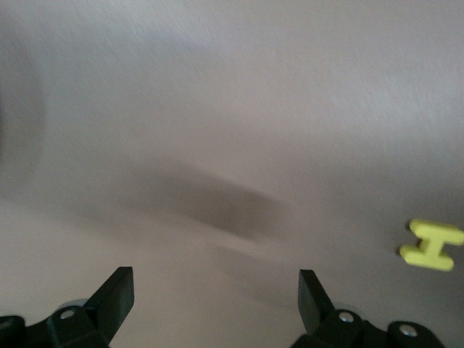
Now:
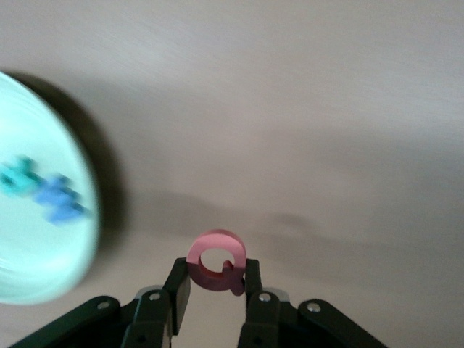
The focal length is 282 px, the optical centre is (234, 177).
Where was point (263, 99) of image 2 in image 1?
[156, 42]
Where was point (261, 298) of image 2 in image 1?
on the gripper
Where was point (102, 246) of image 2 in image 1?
out of view
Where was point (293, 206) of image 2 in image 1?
[174, 168]
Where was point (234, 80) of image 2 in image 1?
[127, 12]
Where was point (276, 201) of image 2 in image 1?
[157, 159]
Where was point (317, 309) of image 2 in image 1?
on the gripper
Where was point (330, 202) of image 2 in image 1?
[211, 171]
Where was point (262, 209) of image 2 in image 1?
[141, 165]
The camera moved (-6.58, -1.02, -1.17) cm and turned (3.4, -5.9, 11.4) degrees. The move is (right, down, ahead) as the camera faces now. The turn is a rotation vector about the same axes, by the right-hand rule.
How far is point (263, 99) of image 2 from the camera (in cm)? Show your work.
Same point in image 1: (156, 42)
Lens distortion: small
With the camera's turn undone = (156, 42) rotated by (-3.4, 5.9, -11.4) degrees = (166, 79)
Disparity in x = 166 - 263 = -97 px
Pixels from centre = 166 - 234 = -68 px
Depth = (focal length × move right - pixels from centre × move ahead) / disparity = (282 × (-6.58) - (-68) × (-1.17)) / (-97) = (-1855.56 - 79.56) / (-97) = -1935.12 / (-97) = 19.9 cm
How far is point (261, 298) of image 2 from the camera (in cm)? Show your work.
Same point in image 1: it moves with the camera, so can't triangulate
Depth ≈ 11.6 cm
